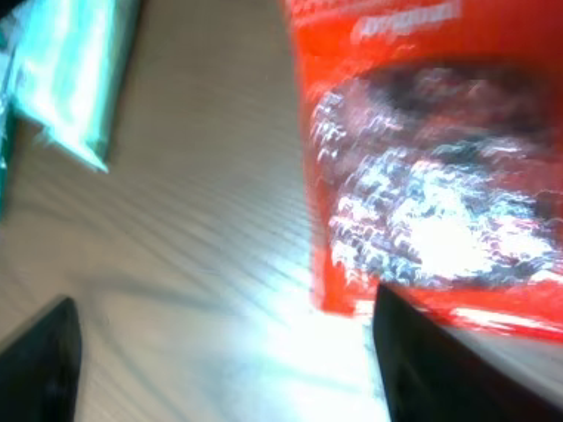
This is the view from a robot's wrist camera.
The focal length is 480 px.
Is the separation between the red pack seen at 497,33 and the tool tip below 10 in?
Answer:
yes
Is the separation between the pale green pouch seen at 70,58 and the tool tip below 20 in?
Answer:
yes
